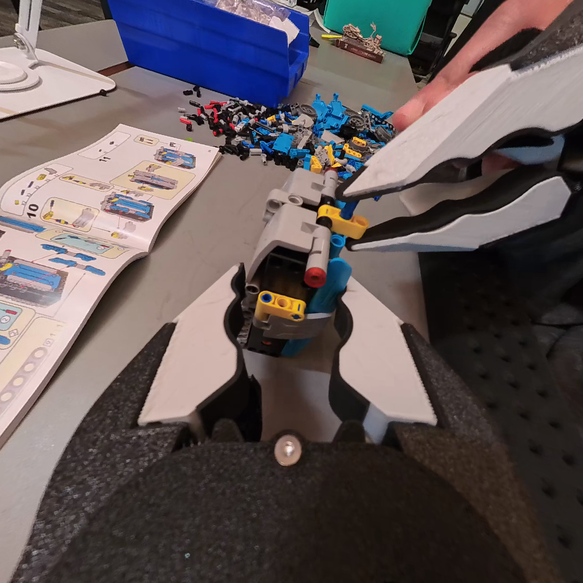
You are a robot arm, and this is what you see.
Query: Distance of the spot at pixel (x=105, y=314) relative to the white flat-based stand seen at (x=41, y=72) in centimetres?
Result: As the crow flies, the white flat-based stand seen at (x=41, y=72) to the spot at pixel (x=105, y=314) is 41.7 centimetres.
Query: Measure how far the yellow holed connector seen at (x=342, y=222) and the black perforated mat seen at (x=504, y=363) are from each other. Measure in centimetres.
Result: distance from the yellow holed connector seen at (x=342, y=222) to the black perforated mat seen at (x=504, y=363) is roughly 19.4 centimetres
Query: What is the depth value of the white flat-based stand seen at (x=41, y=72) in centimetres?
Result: From the look of it, the white flat-based stand seen at (x=41, y=72) is 33.8 centimetres from the camera.
